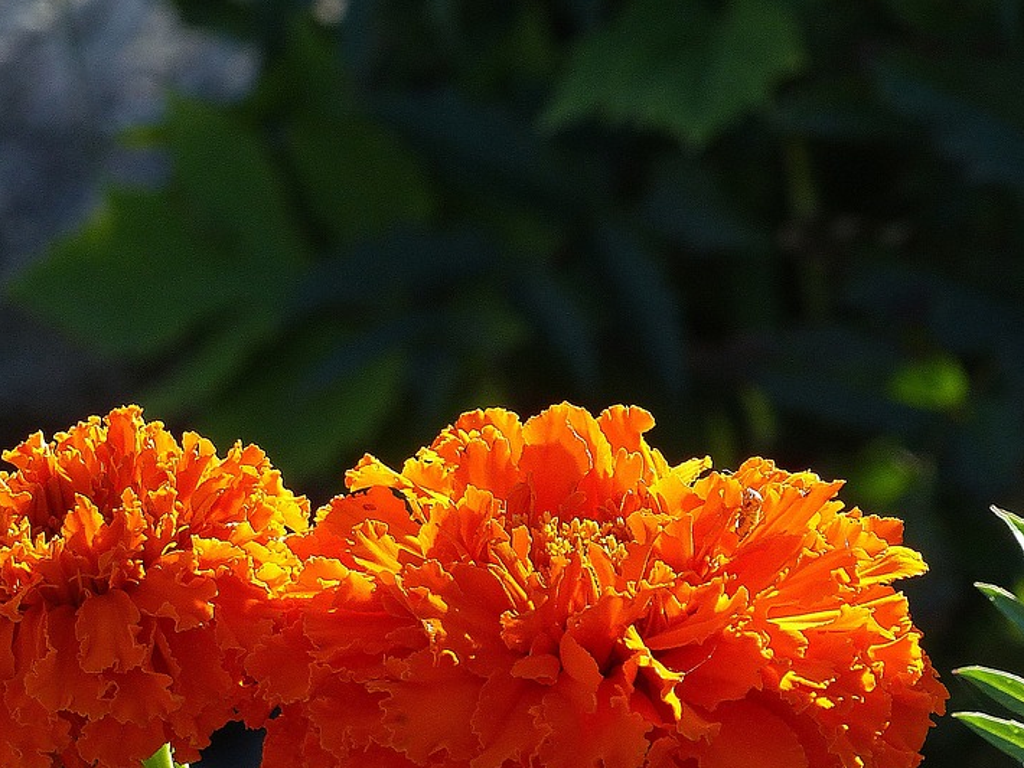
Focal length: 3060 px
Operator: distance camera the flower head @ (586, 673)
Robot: 35.6 centimeters
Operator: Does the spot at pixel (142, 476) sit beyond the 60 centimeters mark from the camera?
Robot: Nope
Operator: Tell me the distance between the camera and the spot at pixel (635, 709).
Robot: 35.9 centimeters
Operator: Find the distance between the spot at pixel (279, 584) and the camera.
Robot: 37.9 centimeters
